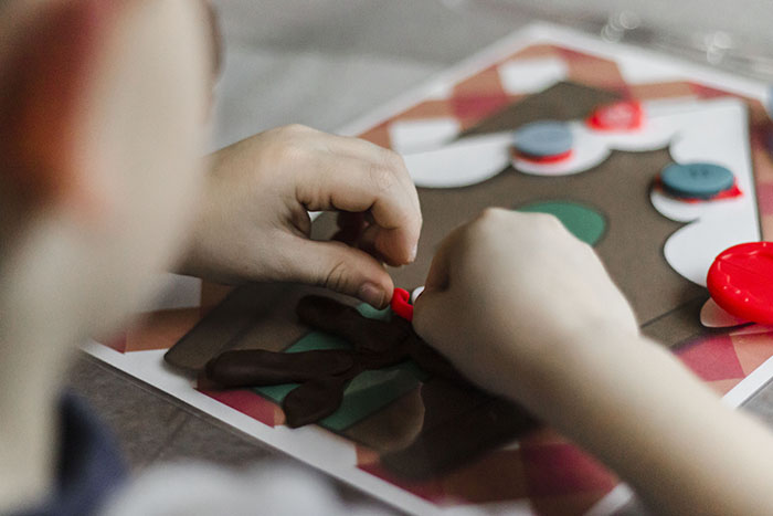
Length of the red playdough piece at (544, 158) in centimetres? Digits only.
2.1
